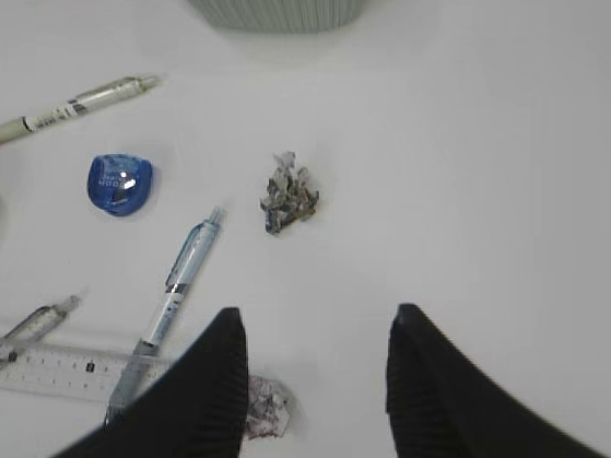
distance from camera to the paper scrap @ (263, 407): 31.1 cm
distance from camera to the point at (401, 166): 35.1 cm
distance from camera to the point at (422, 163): 35.0 cm
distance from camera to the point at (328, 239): 34.5 cm
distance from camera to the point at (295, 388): 32.7 cm
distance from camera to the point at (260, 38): 38.5 cm
